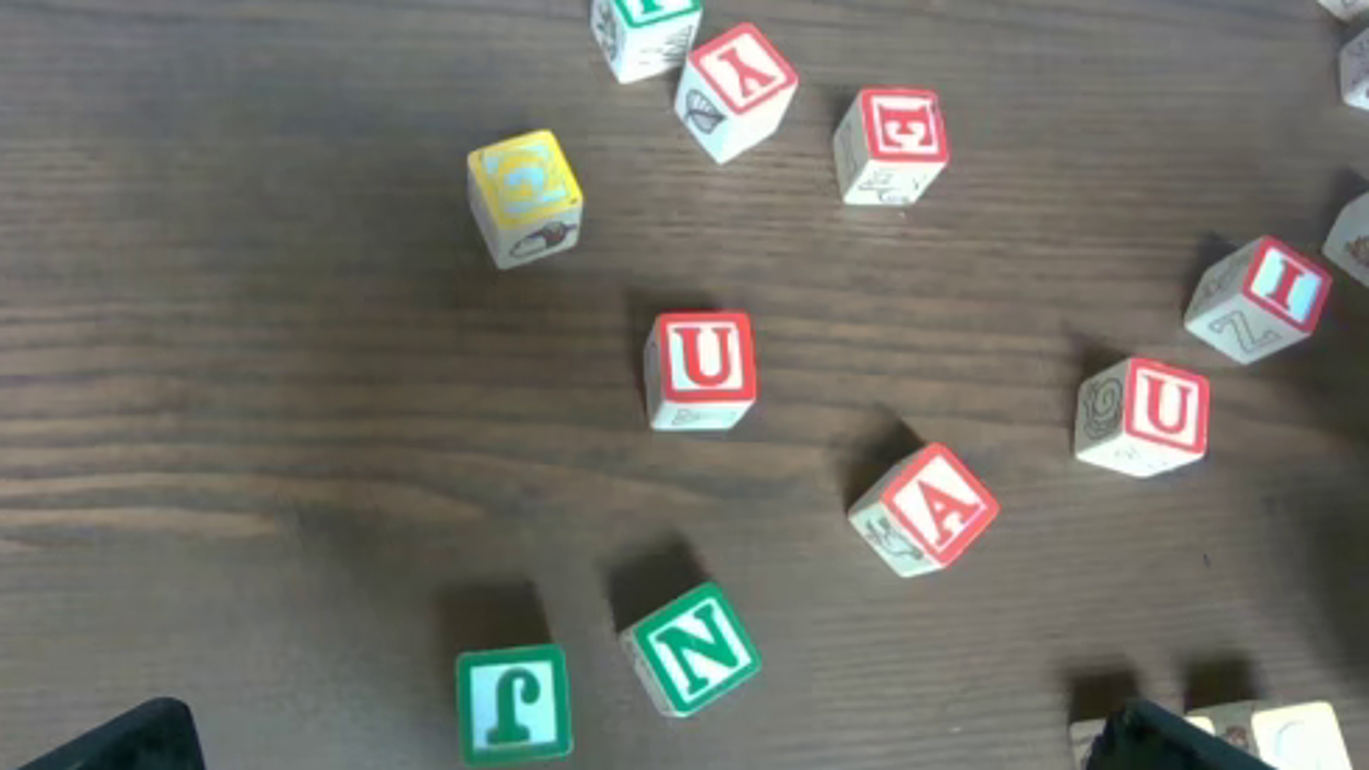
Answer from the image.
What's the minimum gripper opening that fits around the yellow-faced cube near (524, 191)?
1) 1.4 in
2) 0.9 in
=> 1) 1.4 in
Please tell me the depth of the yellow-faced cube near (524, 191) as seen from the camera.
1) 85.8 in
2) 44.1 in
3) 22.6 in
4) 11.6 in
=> 4) 11.6 in
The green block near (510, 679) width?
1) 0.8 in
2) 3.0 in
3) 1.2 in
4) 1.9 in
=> 3) 1.2 in
